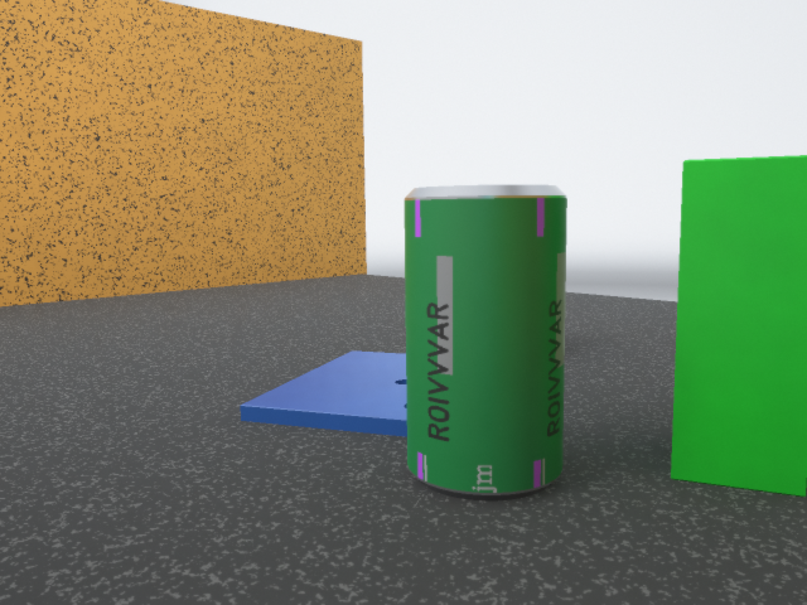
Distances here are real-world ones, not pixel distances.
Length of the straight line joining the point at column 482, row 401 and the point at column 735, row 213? 122 mm
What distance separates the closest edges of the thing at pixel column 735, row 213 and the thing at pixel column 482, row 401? 44 mm
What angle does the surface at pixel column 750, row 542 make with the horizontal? 0°
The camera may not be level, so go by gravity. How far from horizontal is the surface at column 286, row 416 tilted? 89°
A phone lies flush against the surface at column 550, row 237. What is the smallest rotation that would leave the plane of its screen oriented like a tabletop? 90°
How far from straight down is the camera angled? 83°
